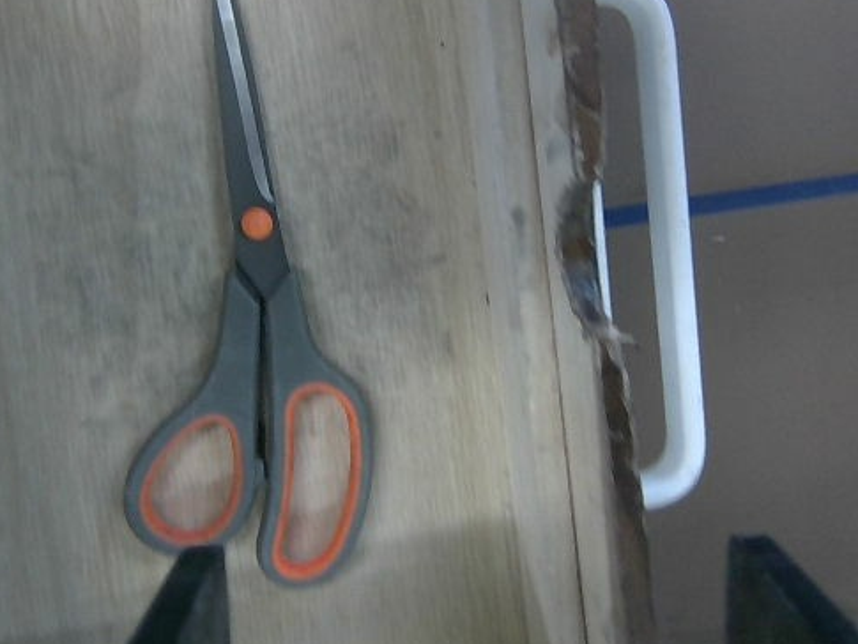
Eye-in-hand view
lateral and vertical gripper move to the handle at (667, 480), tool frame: Right: 7 centimetres, down: 2 centimetres.
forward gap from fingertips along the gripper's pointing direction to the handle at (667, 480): 10 centimetres.
